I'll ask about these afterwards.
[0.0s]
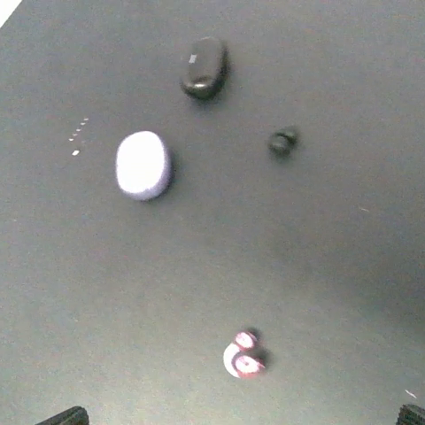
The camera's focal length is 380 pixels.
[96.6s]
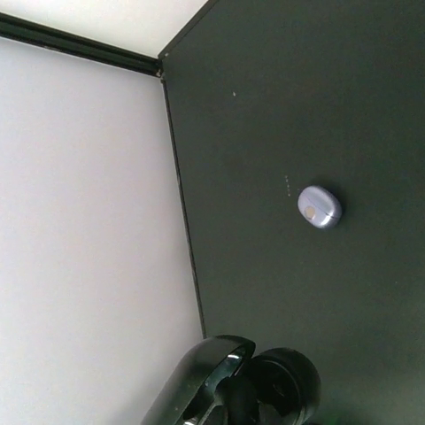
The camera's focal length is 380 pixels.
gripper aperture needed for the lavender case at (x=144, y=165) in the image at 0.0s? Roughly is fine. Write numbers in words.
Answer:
Five centimetres
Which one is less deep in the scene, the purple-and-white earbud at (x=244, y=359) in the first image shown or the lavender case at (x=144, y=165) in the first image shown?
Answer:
The purple-and-white earbud
